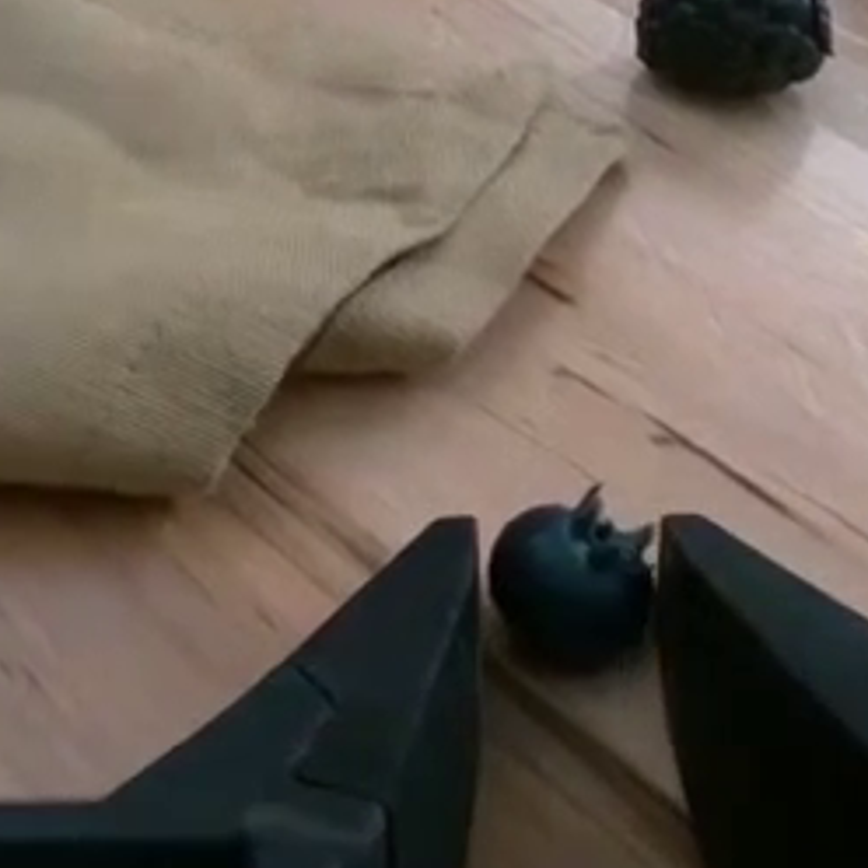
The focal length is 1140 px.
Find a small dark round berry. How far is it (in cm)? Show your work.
Location: (565, 579)
Edge pixels: (572, 505), (572, 673)
Size in pixels = 673 - 505 = 168 px
True size ≈ 1.6 cm
Depth = focal length * true size / size in pixels = 1140 * 1.6 / 168 = 10.9 cm
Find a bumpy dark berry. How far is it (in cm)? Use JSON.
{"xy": [736, 8], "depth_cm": 15.3}
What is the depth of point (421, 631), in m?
0.08
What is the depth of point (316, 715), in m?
0.07
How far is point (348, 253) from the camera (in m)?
0.13
